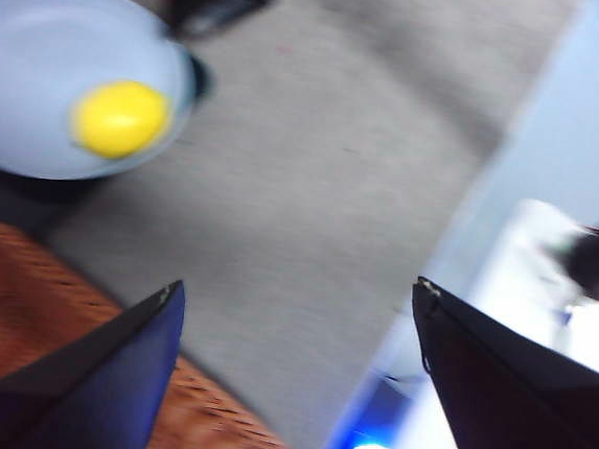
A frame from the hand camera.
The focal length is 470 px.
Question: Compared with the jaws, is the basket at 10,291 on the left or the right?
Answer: left

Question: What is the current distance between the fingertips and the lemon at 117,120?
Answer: about 31 cm

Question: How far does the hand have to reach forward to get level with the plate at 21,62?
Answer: about 35 cm

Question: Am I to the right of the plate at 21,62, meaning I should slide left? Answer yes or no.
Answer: yes

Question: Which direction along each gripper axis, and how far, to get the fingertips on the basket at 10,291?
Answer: 21 cm to the left, 12 cm down, 19 cm forward

